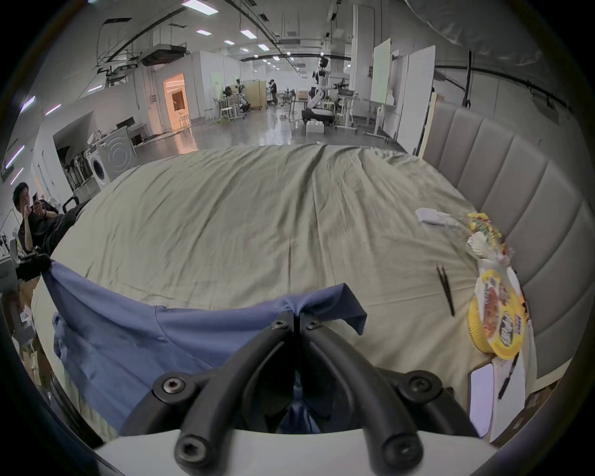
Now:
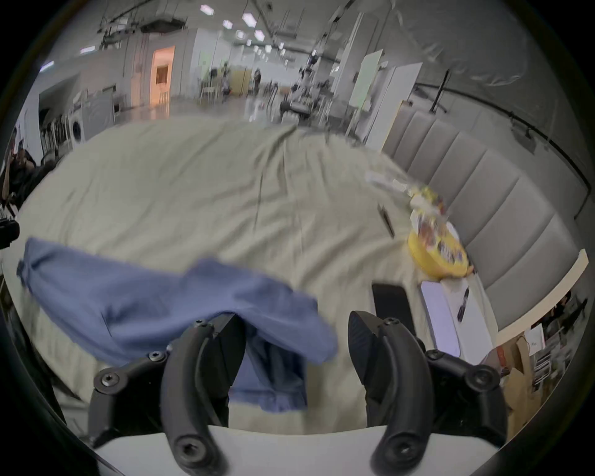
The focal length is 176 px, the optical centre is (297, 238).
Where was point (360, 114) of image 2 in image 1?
[385, 110]
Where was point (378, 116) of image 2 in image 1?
[404, 110]
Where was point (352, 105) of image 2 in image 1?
[374, 101]
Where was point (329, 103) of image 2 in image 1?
[350, 103]
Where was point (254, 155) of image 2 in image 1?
[278, 209]
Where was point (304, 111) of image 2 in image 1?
[327, 115]
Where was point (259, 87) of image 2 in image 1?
[277, 97]
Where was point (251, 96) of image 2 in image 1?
[271, 107]
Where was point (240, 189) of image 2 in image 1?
[263, 281]
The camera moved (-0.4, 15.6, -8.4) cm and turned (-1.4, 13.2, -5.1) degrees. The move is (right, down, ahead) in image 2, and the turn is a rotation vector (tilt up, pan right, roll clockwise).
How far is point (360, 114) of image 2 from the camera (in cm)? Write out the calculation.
In image 1: (385, 110)
Lens distortion: too large to triangulate
Depth ≈ 321.7 cm
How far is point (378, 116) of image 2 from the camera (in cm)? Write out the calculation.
In image 1: (404, 110)
Lens distortion: too large to triangulate
Depth ≈ 243.7 cm
